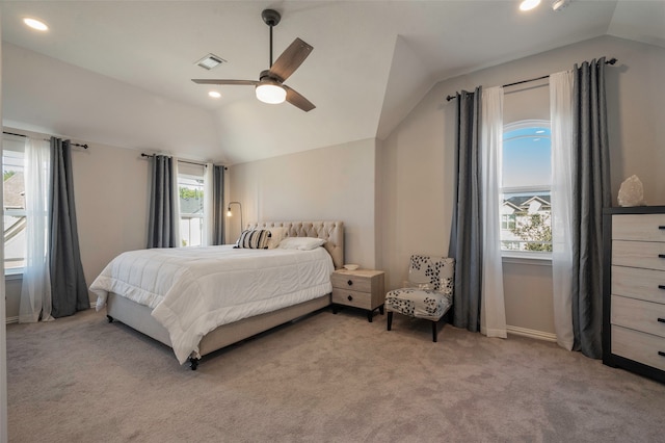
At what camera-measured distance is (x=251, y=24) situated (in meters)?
2.79

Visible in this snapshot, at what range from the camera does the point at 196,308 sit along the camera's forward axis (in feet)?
8.36

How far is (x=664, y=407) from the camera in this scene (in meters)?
2.03

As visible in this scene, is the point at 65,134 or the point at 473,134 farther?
the point at 65,134

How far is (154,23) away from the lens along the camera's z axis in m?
2.77

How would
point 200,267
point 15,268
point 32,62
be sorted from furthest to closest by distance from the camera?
point 15,268
point 32,62
point 200,267

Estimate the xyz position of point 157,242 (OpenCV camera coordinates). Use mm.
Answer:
(-2938, 357, 4887)

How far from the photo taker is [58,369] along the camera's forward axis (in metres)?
2.53

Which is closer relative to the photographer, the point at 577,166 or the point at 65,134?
the point at 577,166

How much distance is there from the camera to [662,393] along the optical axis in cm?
218

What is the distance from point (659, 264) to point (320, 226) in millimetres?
3554

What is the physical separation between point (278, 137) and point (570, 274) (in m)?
4.32

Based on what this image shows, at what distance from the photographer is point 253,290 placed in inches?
118

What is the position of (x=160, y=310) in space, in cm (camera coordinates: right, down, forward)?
(-148, 77, 251)

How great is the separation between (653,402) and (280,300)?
3146 mm

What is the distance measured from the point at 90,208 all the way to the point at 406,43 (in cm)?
486

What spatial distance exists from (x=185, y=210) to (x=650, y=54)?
664 centimetres

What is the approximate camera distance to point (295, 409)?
80.0 inches

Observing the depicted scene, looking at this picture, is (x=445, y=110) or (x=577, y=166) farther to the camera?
(x=445, y=110)

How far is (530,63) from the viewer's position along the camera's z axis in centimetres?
326

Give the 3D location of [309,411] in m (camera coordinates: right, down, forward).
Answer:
(-0.16, 1.31, 2.01)

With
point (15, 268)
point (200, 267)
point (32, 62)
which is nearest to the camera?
point (200, 267)

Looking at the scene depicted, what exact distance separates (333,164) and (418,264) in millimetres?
1999
